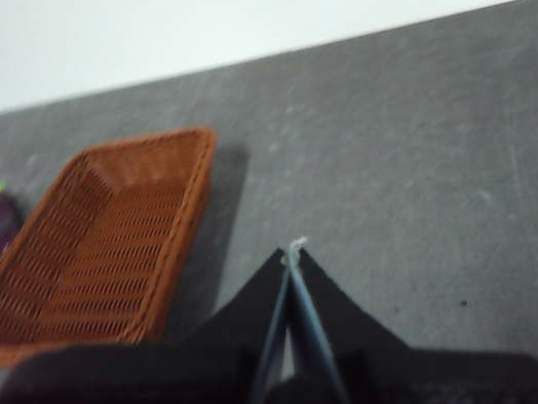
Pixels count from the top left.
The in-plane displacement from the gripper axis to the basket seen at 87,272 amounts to 8.5 inches left and 8.1 inches down.
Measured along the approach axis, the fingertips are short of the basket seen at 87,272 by 11.7 inches.
